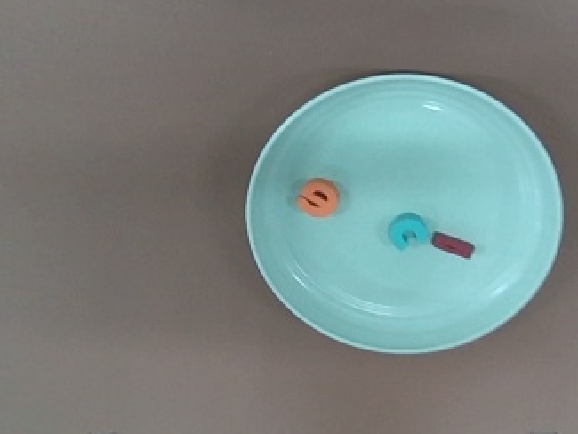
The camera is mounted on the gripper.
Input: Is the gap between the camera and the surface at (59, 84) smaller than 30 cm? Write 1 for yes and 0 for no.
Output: 0
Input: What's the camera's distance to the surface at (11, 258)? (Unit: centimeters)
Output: 51.0 cm
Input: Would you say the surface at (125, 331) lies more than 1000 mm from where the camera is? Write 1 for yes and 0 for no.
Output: 0
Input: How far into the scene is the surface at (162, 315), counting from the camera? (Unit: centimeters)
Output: 51.5 cm
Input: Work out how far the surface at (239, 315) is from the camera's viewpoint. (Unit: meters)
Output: 0.507 m
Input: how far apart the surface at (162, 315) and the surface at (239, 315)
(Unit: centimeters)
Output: 5.6 cm
